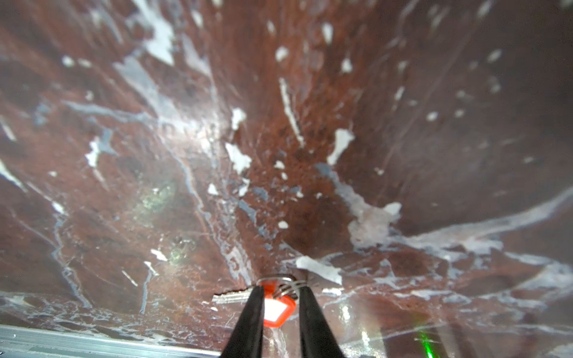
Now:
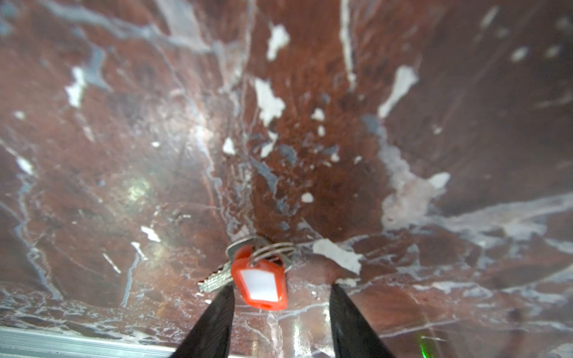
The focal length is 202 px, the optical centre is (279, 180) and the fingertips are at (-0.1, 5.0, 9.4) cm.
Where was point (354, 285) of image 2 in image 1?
[339, 293]
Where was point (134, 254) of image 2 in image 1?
[147, 271]
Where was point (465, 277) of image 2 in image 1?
[440, 286]
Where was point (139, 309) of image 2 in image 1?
[155, 315]
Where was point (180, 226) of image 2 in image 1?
[182, 249]
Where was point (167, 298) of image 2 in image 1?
[178, 306]
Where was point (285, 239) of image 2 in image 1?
[271, 257]
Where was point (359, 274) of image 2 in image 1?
[342, 285]
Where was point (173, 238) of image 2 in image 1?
[177, 258]
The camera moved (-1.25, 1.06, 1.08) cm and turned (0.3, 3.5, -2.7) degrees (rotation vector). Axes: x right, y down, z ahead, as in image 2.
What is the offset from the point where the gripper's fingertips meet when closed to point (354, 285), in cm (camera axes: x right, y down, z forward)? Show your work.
Match in image 1: (339, 293)
Lens distortion: small
With the camera's turn undone = (339, 293) rotated by (-0.3, -3.5, 2.7) degrees = (321, 295)
Disparity in x = 321 - 354 = -33 px
Pixels from centre = 321 - 279 = 42 px
Depth = (focal length * move right - pixels from centre * move ahead) / disparity = (202 * (-1.25) - 42 * 1.08) / (-33) = (-252.5 - 45.36) / (-33) = -297.86 / (-33) = 9.0 cm
Right of the camera: about 3.4 cm
Down from the camera: about 4.4 cm
From the fingertips = (right, down, depth) - fingertips = (3.4, 4.4, 9.0) - (-0.1, 5.0, 9.4) = (3.5, -0.6, -0.4) cm
Would closing now pinch that exact spot? maybe
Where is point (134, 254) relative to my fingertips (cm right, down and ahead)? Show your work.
Match in image 1: (147, 271)
Lens distortion: small, but non-square pixels can throw off triangulation
Depth: about 8.8 cm
Right of the camera: about -6.3 cm
Down from the camera: about 3.0 cm
From the fingertips = (right, down, depth) - fingertips = (-6.3, 3.0, 8.8) - (-0.1, 5.0, 9.4) = (-6.2, -2.0, -0.6) cm
Would closing now pinch that exact spot? no
